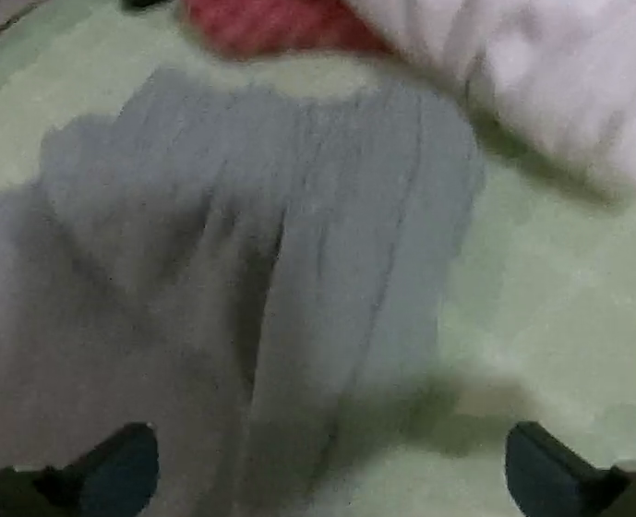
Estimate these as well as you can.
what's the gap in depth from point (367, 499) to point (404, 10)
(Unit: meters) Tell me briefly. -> Around 0.050 m, I think.
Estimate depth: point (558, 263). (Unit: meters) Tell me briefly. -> Roughly 0.206 m.
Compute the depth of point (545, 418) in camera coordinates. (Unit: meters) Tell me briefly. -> Roughly 0.179 m.
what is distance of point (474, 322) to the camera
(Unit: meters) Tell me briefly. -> Somewhere near 0.205 m.
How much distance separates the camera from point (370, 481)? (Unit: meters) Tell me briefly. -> 0.187 m or so.
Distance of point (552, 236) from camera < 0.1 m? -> no
